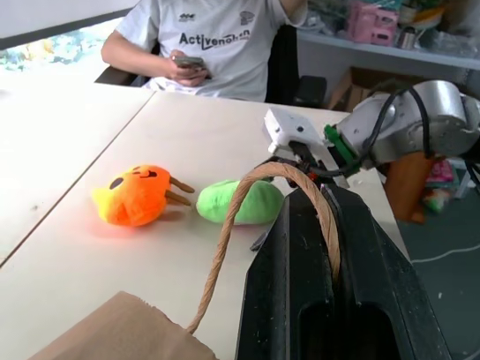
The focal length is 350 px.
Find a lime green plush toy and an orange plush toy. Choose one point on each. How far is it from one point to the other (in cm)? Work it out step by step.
Lime green plush toy: pixel (261, 205), depth ≈ 34.2 cm
Orange plush toy: pixel (134, 200), depth ≈ 33.9 cm
Gap across the image ≈ 12.4 cm
Depth gap = 34.2 - 33.9 = 0.3 cm
Distance = sqrt(gap across the image^2 + depth gap^2) = sqrt(12.4^2 + 0.3^2) = 12.4 cm
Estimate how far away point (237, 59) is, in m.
1.045
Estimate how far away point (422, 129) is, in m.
0.322
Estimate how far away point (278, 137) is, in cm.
31.9
